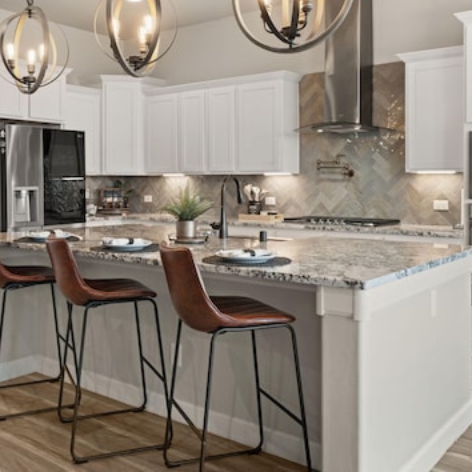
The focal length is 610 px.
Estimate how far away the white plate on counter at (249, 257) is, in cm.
252.7
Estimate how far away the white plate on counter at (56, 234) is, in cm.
355.4
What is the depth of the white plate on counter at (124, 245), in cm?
303.9
